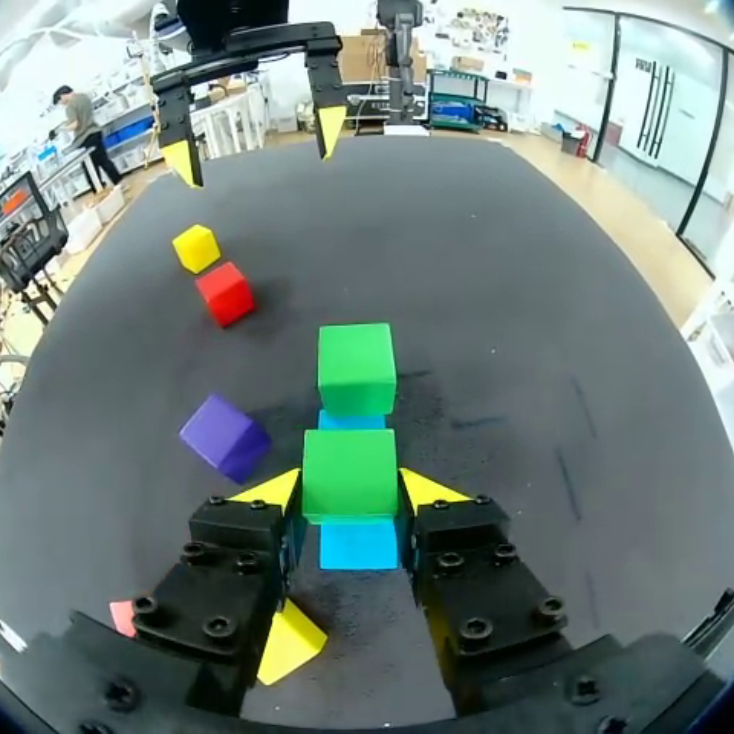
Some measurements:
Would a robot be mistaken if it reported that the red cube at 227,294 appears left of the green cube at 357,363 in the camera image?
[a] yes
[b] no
[b]

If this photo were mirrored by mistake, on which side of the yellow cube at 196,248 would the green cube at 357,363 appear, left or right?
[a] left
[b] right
[a]

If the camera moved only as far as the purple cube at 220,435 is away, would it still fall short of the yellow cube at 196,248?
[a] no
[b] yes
[b]

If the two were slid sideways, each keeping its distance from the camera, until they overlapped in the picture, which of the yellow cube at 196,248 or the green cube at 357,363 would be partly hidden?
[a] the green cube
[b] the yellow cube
[b]

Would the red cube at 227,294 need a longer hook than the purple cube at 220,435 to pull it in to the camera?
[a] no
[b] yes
[b]

